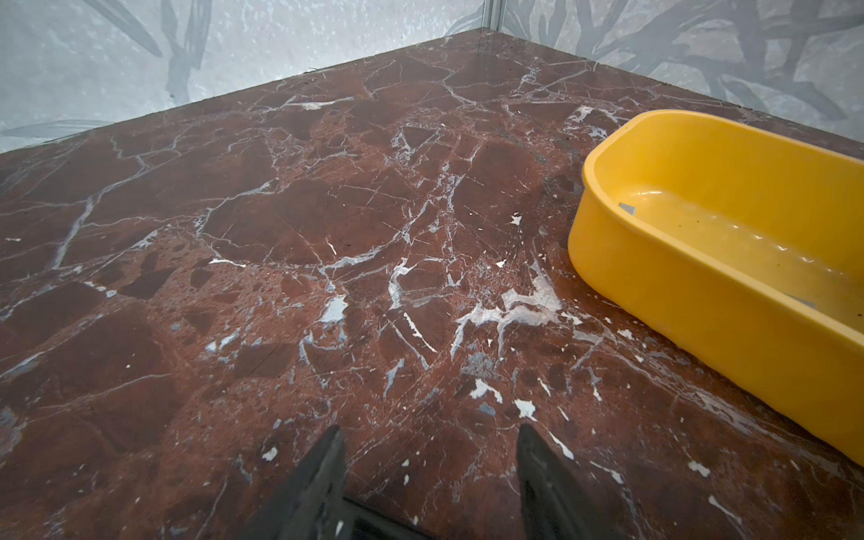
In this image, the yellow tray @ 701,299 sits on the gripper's right.
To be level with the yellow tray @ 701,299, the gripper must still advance 6.4 centimeters.
